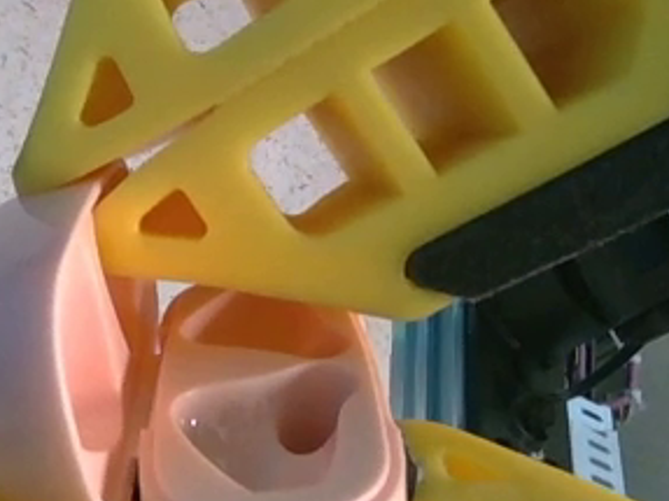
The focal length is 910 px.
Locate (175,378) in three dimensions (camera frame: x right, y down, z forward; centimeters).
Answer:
(-1.4, 1.1, 7.8)

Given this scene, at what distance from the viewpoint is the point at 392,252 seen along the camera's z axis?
0.077 m

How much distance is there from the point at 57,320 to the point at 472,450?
0.038m

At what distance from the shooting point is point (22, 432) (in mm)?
64

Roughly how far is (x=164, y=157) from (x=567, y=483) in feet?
0.140

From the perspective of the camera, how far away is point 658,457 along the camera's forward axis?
60.4 cm

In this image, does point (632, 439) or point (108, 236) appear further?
point (632, 439)

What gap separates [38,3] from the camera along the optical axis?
47.3 centimetres

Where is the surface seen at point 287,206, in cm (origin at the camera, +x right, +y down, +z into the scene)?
(-2.7, -2.6, 51.1)

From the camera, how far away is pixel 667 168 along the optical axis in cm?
7.1

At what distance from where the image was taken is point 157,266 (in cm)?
8.1

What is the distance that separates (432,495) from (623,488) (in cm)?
52.8

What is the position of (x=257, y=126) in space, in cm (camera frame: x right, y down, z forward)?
(-0.7, -1.0, 7.6)

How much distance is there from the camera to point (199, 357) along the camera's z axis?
3.23 inches

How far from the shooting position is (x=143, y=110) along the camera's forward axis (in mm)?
77

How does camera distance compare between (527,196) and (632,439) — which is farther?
(632,439)

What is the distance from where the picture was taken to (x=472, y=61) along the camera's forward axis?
0.072m

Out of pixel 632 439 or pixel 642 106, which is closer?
pixel 642 106

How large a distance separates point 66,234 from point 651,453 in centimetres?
58.7

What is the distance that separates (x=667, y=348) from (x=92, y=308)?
64.8cm
